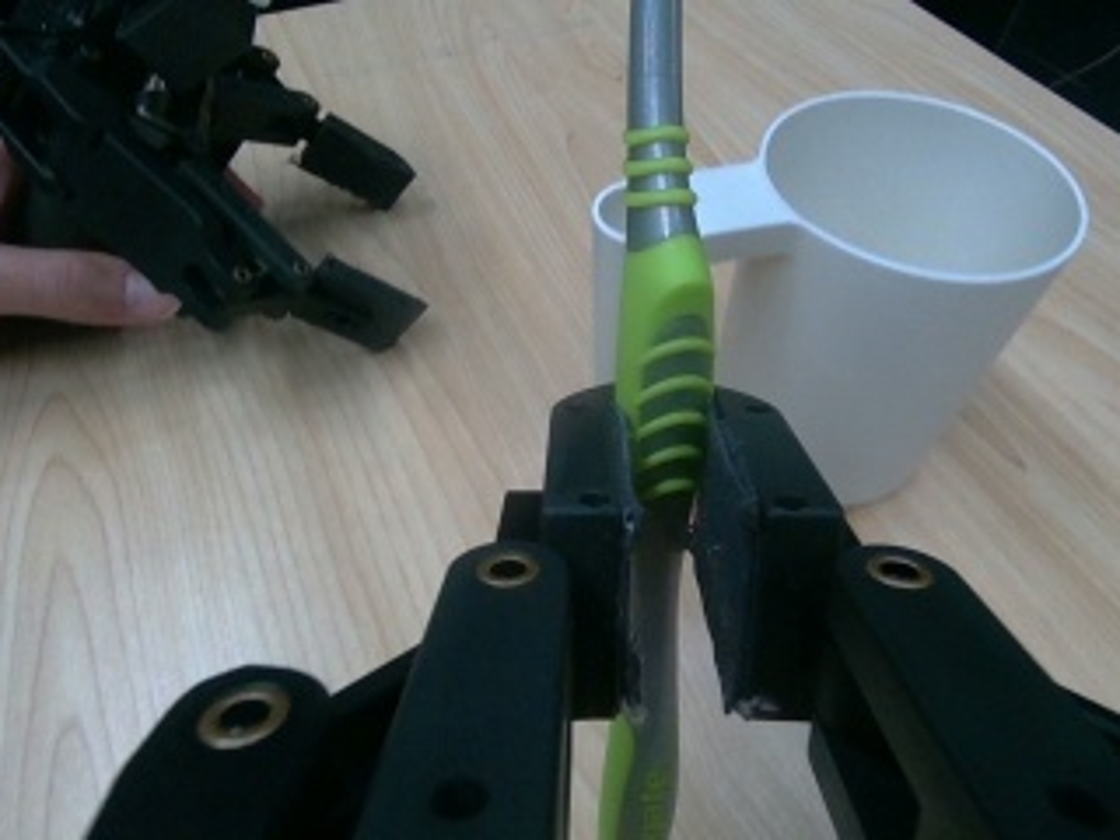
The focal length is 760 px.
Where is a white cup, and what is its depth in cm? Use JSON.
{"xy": [901, 218], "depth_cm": 22.0}
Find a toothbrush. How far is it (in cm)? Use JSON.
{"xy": [663, 351], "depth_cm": 9.2}
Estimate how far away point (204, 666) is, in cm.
20.2
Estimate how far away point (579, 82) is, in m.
0.391
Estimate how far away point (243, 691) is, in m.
0.061
